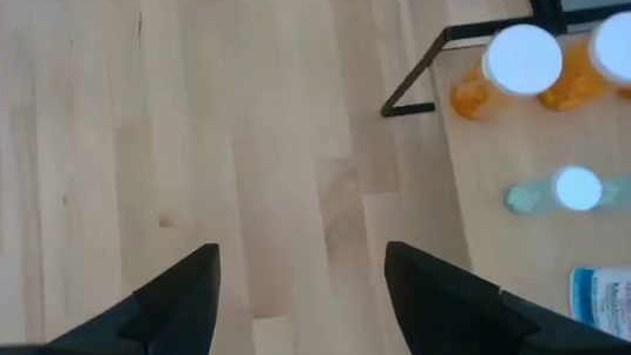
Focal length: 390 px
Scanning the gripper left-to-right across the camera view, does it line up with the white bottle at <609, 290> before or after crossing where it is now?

after

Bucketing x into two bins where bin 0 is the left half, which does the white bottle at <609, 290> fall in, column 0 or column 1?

column 1

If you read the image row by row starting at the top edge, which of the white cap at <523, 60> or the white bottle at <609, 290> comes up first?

the white cap

